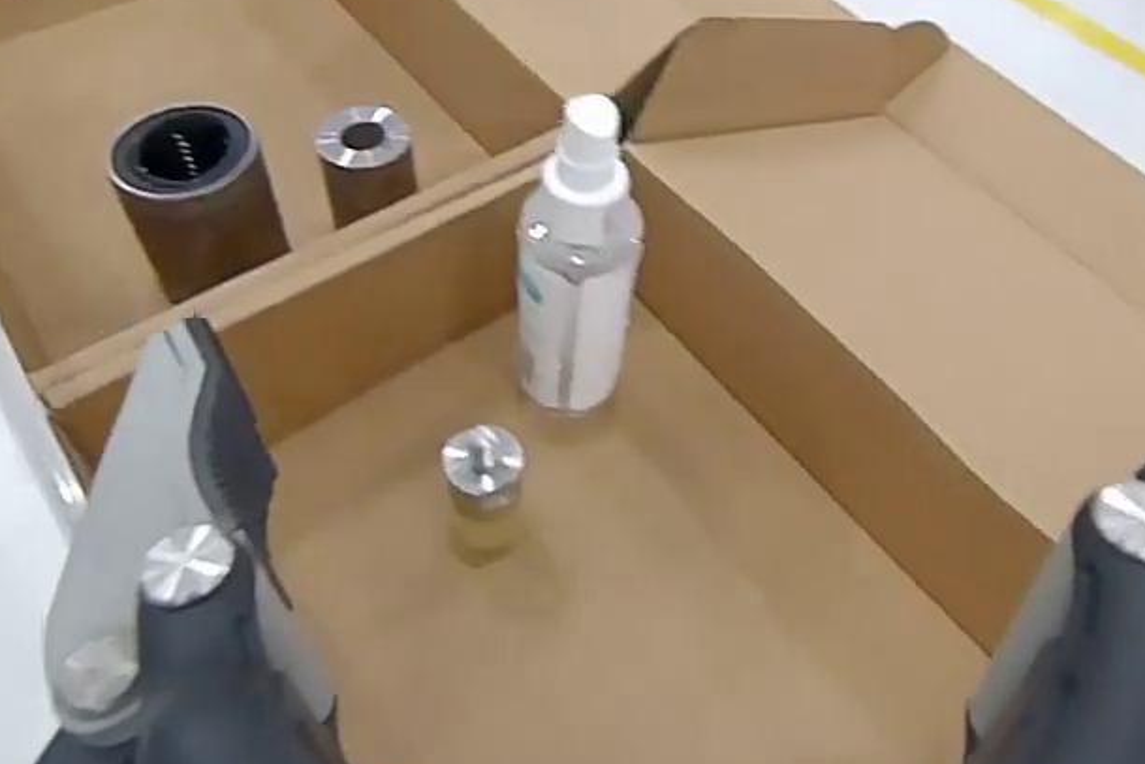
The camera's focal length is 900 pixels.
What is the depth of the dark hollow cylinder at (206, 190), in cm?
29.6
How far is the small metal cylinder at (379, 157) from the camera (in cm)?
35.2
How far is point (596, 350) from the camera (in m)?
0.33
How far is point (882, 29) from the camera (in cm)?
46.9
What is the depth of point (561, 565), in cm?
32.1
